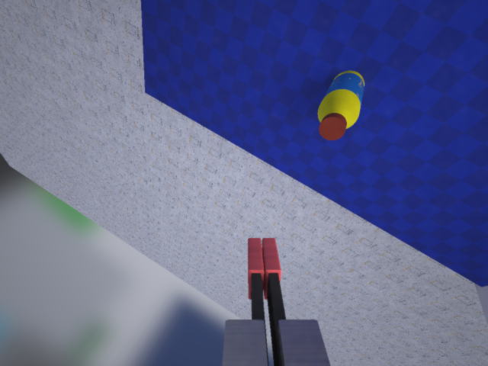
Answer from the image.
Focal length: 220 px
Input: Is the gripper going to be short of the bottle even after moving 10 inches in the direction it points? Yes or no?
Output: No
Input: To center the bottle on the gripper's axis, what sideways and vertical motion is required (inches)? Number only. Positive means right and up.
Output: 4.3, 2.6
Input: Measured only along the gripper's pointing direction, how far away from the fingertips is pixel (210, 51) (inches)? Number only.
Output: 16.0
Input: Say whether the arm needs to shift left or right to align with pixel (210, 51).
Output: left
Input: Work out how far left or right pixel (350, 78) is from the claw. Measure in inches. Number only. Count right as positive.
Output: 5.8
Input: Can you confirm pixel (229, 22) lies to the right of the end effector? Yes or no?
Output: No
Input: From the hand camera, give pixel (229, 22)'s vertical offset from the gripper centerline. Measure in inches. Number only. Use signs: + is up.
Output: 7.2
